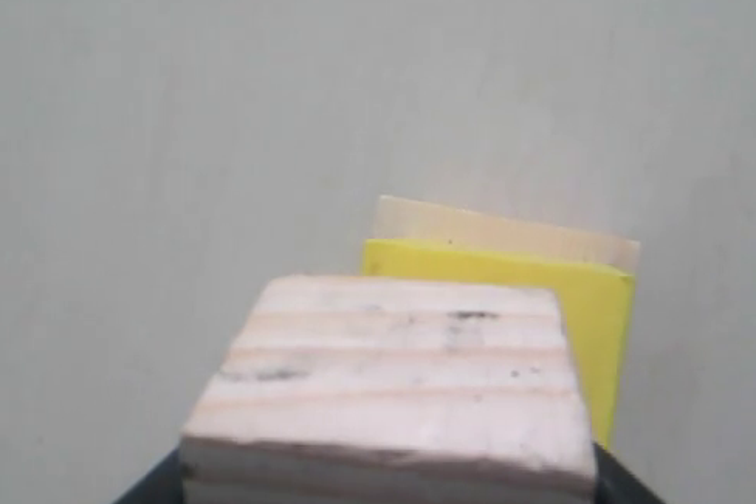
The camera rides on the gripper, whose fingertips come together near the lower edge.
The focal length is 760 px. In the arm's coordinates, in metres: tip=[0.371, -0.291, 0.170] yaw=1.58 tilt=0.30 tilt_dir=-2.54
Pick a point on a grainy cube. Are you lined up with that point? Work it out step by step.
Grainy cube: at (394, 483)
Going straight down, the gripper lands at: (401, 494)
Gap right in the picture ≈ 0.004 m
Gap up in the picture ≈ 0.015 m
Picture right, in the arm's axes = (cos(yaw), sin(yaw)) = (cos(1.58), sin(1.58)) = (-0.009, 1.000)
Picture up, in the arm's axes = (-sin(yaw), cos(yaw)) = (-1.000, -0.009)
Move = gap right * picture right + gap up * picture up = 0.004 * (-0.009, 1.000) + 0.015 * (-1.000, -0.009) = (-0.015, 0.004) m
Goal = tip + move = (0.371, -0.291) + (-0.015, 0.004) = (0.356, -0.287) m
Length of the move = sqrt((-0.015)^2 + 0.004^2) = 0.016 m
Lined up (within 0.02 m)? 0.016 < 0.02, so yes
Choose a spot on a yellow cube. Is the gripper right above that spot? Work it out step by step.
Yellow cube: at (587, 318)
Going straight down, the gripper lands at: (401, 494)
Gap right in the picture ≈ 0.032 m
Gap up in the picture ≈ 0.021 m
Picture right, in the arm's axes = (cos(yaw), sin(yaw)) = (cos(1.58), sin(1.58)) = (-0.009, 1.000)
Picture up, in the arm's axes = (-sin(yaw), cos(yaw)) = (-1.000, -0.009)
Move = gap right * picture right + gap up * picture up = 0.032 * (-0.009, 1.000) + 0.021 * (-1.000, -0.009) = (-0.021, 0.032) m
Goal = tip + move = (0.371, -0.291) + (-0.021, 0.032) = (0.350, -0.259) m
Length of the move = sqrt((-0.021)^2 + 0.032^2) = 0.038 m
Lined up (within 0.02 m)? 0.038 >= 0.02, so no
